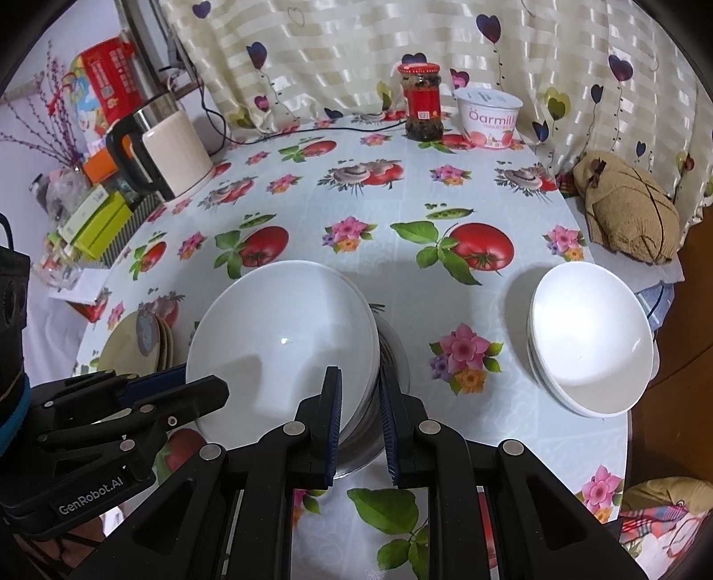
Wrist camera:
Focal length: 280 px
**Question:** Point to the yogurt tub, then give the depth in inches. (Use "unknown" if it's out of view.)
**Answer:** column 490, row 118, 11.9 inches

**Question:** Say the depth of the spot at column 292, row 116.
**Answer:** About 19.7 inches.

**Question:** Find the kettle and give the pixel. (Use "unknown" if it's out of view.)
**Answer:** column 165, row 152

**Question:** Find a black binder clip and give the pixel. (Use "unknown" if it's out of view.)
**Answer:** unknown

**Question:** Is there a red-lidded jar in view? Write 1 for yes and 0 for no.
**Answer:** 1

